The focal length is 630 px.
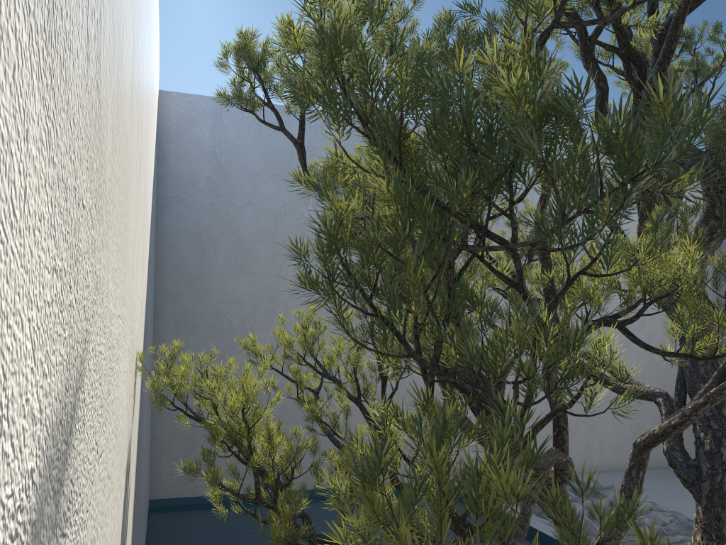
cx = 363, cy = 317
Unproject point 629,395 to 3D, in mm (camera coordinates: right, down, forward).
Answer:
(321, 93, 754)

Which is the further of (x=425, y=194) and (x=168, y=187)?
(x=168, y=187)

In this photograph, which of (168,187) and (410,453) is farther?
(410,453)

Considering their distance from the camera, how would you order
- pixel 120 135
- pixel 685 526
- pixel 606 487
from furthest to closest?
1. pixel 606 487
2. pixel 685 526
3. pixel 120 135

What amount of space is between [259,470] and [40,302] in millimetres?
1243

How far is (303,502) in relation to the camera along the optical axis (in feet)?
5.08

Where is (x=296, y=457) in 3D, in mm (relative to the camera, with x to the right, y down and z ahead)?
(-160, 333, 1501)

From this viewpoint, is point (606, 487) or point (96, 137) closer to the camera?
point (96, 137)

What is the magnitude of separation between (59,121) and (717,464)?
78.7 inches

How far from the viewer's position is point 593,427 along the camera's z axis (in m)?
5.24

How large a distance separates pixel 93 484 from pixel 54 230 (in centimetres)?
37

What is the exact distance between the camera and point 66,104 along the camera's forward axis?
0.43 metres

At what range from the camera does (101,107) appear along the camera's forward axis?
66cm

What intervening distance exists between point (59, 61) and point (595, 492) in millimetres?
4634

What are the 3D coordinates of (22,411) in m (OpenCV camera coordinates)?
(-0.17, 0.05, 0.32)

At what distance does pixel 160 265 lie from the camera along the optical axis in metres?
4.23

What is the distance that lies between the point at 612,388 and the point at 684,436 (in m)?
3.90

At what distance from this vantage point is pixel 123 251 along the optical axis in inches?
41.3

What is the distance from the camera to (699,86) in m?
2.43

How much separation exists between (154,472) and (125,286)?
3.36 meters

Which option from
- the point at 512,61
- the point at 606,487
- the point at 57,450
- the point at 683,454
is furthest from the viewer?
the point at 606,487

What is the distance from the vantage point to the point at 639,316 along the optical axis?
102 cm

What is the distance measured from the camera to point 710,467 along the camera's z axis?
1.88 m
